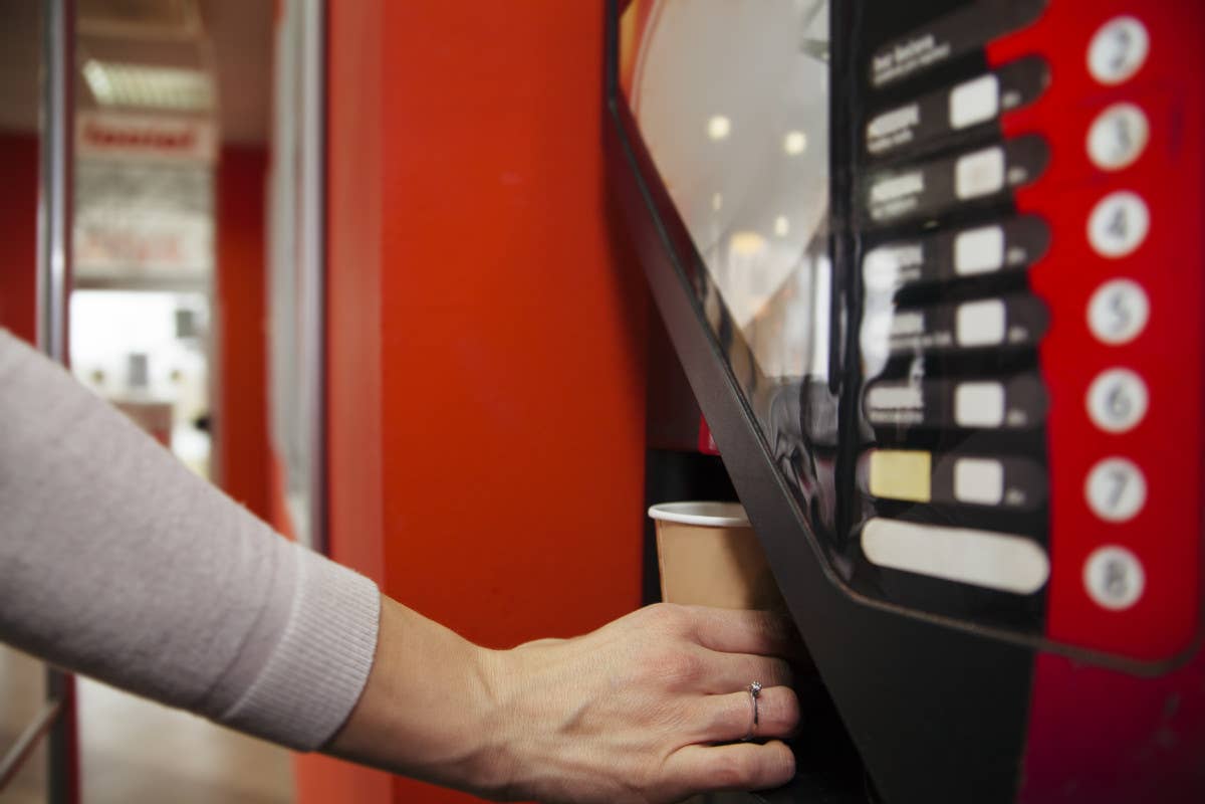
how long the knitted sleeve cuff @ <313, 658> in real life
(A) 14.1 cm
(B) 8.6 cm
(B) 8.6 cm

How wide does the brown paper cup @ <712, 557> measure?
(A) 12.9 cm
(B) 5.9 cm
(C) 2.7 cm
(B) 5.9 cm

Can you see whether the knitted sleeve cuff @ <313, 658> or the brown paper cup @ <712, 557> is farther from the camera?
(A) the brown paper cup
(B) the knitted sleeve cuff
(A) the brown paper cup

